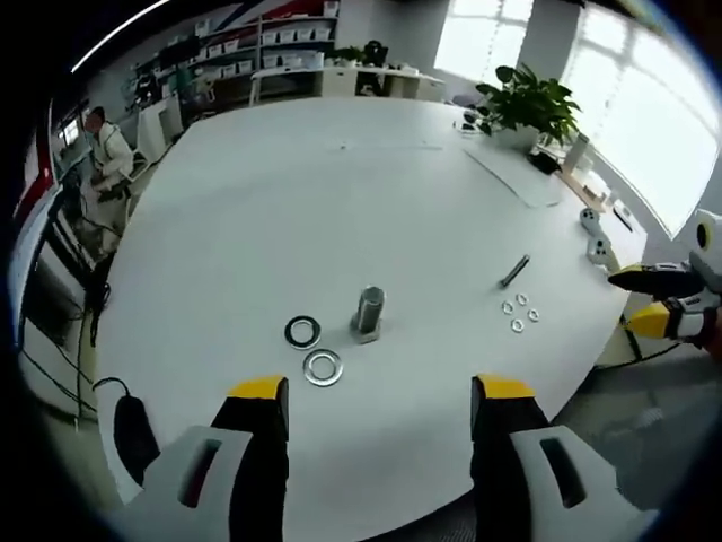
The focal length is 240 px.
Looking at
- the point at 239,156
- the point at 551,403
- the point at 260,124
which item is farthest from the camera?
the point at 260,124

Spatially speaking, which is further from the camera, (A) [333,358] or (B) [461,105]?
(B) [461,105]

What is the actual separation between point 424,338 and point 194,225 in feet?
1.19

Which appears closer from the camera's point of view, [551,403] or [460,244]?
[551,403]

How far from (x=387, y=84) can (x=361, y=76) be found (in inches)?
17.37

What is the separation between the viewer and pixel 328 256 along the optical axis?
282mm

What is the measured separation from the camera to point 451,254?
1.020ft

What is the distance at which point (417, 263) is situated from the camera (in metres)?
0.29

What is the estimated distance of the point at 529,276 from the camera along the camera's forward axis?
1.022 feet

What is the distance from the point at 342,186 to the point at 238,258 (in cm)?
20.1

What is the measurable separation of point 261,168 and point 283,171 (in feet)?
0.17

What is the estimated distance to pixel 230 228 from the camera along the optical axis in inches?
11.41

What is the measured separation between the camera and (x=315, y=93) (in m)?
2.60

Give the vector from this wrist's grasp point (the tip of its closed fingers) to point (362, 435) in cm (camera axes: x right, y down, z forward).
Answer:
(-0.9, 8.8, 4.8)

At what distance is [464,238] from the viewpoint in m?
0.34

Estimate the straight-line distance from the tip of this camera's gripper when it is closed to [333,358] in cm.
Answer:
9.9

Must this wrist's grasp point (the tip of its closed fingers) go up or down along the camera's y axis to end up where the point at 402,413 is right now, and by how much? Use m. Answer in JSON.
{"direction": "down", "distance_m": 0.075}

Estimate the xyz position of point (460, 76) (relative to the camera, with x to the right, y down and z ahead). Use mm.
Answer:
(1257, -2923, 2455)

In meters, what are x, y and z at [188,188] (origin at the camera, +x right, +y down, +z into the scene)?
(-0.368, -0.170, 0.341)

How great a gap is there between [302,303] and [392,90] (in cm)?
381.0

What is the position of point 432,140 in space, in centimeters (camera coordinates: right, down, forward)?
(15.5, -36.5, 56.8)

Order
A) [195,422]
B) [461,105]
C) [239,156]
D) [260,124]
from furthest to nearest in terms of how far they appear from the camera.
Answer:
[461,105] > [260,124] > [239,156] > [195,422]

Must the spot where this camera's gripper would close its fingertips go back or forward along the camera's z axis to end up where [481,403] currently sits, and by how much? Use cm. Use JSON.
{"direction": "back", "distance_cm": 3.9}

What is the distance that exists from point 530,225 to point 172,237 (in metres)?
0.64

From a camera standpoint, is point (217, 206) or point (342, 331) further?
point (217, 206)

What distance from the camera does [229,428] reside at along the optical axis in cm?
5.7

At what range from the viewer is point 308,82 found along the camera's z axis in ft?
11.08
